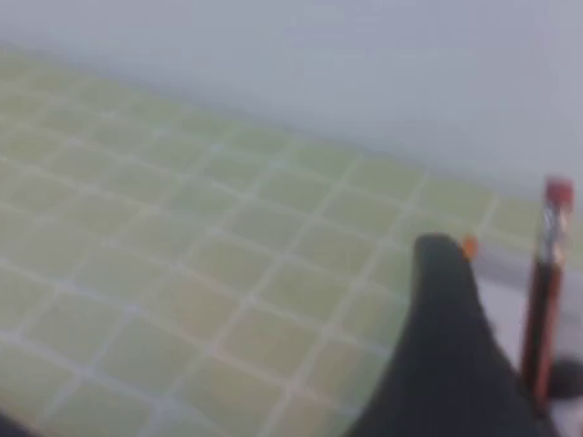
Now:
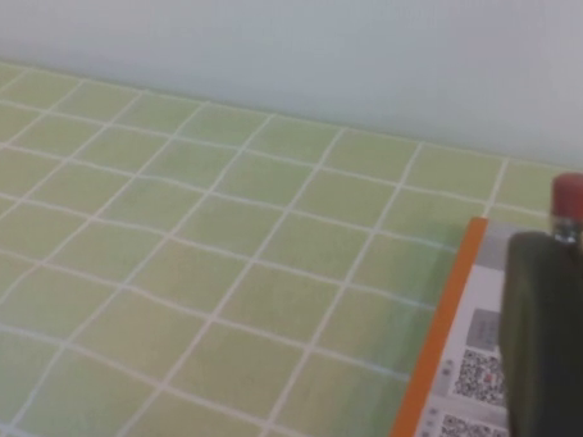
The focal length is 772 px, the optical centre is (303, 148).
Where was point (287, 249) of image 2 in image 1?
[312, 250]
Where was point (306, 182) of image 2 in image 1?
[329, 196]
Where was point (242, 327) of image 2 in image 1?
[274, 309]
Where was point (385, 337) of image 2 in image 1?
[389, 327]
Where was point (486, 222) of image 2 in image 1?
[478, 243]
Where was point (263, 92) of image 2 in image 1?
[295, 115]
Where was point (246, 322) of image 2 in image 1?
[277, 305]
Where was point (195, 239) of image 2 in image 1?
[235, 234]
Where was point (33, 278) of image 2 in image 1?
[101, 254]
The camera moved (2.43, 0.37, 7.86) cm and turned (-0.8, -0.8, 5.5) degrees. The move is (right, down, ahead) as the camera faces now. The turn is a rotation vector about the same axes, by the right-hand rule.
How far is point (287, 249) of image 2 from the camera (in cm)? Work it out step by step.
Match in image 1: (312, 250)
Lens distortion: small
Without the rotation = (312, 250) rotated by (0.8, 0.8, -5.5) degrees = (332, 237)
Shift in x = 332 - 287 = 45 px
Pixels from centre = 332 - 303 = 29 px
Depth = (focal length × move right - pixels from centre × move ahead) / shift = (772 × 2.43 - 29 × 7.86) / 45 = (1875.96 - 227.94) / 45 = 1648.02 / 45 = 36.6 cm
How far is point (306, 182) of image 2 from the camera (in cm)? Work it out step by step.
Match in image 1: (329, 196)
Lens distortion: small
Without the rotation = (329, 196) rotated by (0.8, 0.8, -5.5) degrees = (344, 182)
Shift in x = 344 - 306 = 38 px
Pixels from centre = 344 - 303 = 41 px
Depth = (focal length × move right - pixels from centre × move ahead) / shift = (772 × 2.43 - 41 × 7.86) / 38 = (1875.96 - 322.26) / 38 = 1553.7 / 38 = 40.9 cm
